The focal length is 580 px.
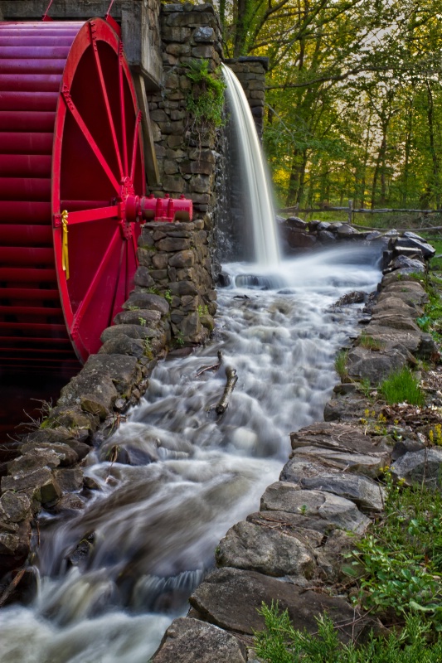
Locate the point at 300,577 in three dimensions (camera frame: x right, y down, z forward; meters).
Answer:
(0.27, 0.84, 1.98)

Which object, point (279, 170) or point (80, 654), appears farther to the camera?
point (279, 170)

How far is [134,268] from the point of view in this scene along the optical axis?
23.4ft

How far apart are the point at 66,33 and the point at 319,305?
4264 millimetres

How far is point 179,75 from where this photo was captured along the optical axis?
23.4ft

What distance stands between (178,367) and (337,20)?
587 inches

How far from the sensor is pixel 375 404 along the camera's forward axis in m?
3.54

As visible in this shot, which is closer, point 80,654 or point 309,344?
point 80,654

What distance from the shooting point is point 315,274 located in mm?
9734

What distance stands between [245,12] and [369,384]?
13.6 metres

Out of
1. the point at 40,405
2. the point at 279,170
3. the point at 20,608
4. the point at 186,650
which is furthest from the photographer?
the point at 279,170

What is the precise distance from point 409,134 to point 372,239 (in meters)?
11.7

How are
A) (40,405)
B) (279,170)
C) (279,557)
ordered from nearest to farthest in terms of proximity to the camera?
1. (279,557)
2. (40,405)
3. (279,170)

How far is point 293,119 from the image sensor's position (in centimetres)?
1808

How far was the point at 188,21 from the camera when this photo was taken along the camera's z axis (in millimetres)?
6992

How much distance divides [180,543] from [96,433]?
3.92 ft

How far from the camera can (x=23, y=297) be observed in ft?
15.6

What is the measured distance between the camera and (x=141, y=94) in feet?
21.7

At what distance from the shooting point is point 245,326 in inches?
253

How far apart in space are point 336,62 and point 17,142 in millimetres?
14064

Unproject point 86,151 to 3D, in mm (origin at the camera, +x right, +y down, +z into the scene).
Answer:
(-1431, -1921, 6203)

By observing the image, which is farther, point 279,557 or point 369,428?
point 369,428

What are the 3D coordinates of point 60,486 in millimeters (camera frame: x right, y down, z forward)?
(-882, 852, 3209)
